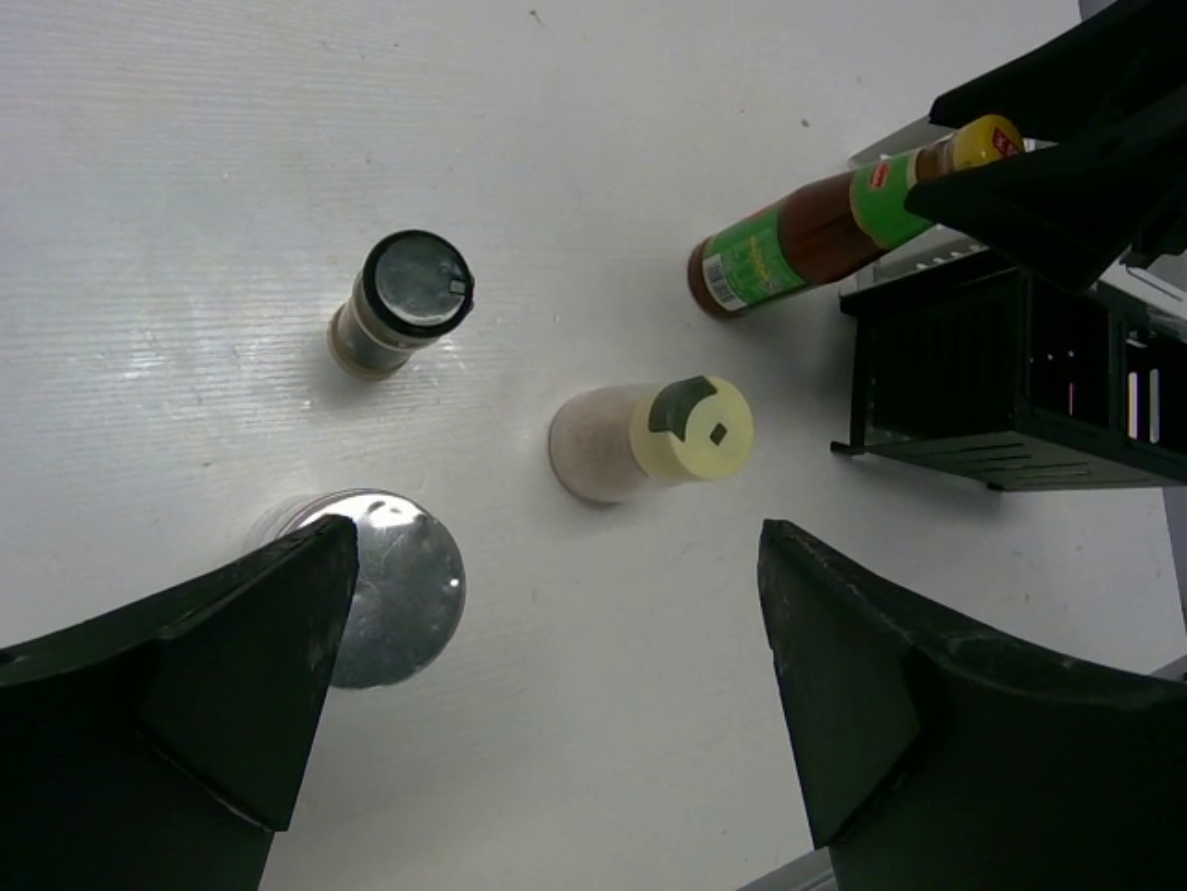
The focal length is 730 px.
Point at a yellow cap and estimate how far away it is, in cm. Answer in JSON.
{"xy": [694, 427], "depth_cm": 31.7}
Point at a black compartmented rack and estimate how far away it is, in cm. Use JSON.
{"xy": [1011, 381], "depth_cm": 39.0}
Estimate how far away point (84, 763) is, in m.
0.07
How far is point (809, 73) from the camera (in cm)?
51.6
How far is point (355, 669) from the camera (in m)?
0.20
